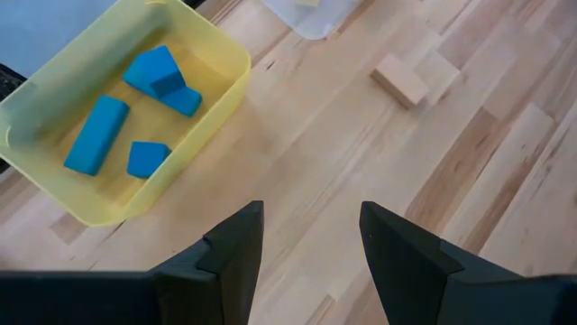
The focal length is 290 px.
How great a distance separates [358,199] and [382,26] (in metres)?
0.211

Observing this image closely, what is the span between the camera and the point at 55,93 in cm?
24.8

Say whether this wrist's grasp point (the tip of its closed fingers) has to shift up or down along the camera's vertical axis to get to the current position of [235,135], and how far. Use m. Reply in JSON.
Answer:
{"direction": "up", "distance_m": 0.049}

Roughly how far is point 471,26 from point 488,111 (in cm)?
11.3

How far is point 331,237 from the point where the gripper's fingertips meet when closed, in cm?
19.1

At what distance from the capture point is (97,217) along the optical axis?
247 mm

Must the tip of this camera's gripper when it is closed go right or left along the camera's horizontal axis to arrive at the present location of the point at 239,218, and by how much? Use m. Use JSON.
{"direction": "left", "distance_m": 0.025}

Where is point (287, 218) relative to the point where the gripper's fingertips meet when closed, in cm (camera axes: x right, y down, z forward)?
(-1.3, 3.4, 17.9)

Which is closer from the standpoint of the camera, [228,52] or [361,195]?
[228,52]

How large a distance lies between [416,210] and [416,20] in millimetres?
232

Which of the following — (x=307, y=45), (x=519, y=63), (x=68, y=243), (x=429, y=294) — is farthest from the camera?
(x=519, y=63)

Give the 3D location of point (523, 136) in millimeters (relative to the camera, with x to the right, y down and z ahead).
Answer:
(274, -33, 339)

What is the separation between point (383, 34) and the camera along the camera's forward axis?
34.6 cm

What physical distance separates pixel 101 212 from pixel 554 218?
18.52 inches

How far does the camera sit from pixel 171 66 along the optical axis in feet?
0.850

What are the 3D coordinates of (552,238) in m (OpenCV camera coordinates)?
(0.288, 0.081, 0.318)

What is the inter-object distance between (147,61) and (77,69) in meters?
0.060

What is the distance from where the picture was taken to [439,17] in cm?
36.1

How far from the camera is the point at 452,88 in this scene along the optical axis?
13.46 inches

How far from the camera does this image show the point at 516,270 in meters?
0.305

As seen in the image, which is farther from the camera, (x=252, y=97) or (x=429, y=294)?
(x=252, y=97)

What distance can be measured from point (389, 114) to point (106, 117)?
0.942 feet

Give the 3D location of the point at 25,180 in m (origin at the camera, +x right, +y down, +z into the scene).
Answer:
(-0.247, 0.014, 0.270)

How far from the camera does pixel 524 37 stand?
37.0 centimetres

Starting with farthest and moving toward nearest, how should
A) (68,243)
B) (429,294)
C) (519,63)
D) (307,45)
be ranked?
(519,63) → (307,45) → (68,243) → (429,294)

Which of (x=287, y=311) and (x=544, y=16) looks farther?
(x=544, y=16)

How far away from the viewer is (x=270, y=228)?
0.936 feet
